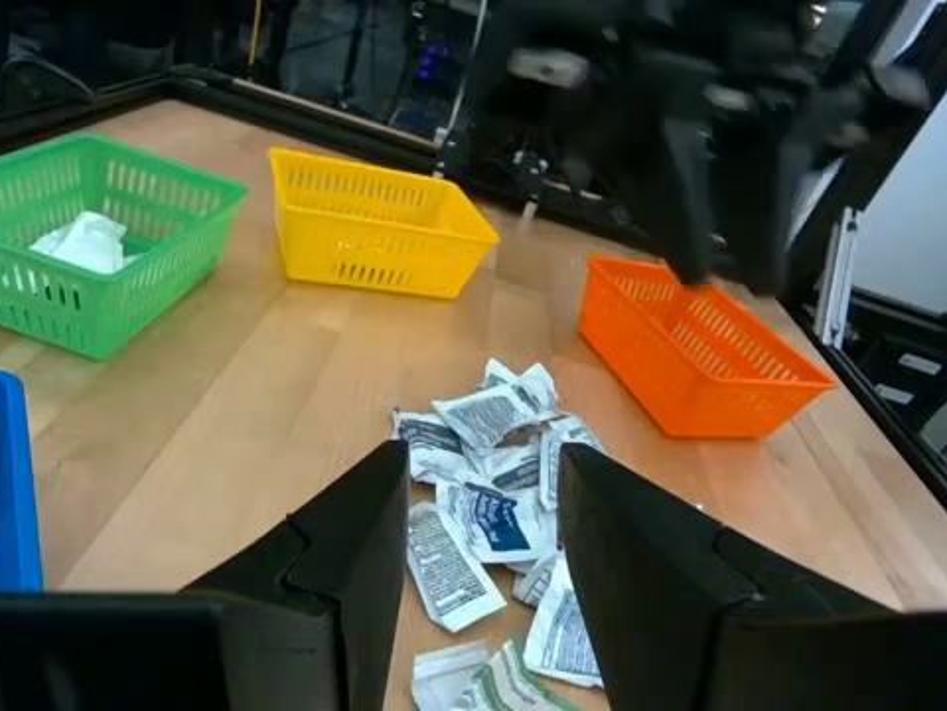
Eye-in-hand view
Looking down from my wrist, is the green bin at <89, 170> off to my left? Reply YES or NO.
YES
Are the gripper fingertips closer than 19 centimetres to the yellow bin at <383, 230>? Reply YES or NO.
NO
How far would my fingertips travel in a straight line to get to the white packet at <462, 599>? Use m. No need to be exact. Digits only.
0.15
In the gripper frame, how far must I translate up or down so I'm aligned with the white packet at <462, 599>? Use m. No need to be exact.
down: 0.11
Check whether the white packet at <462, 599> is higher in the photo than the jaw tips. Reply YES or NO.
NO
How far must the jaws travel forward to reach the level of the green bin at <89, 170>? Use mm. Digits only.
316
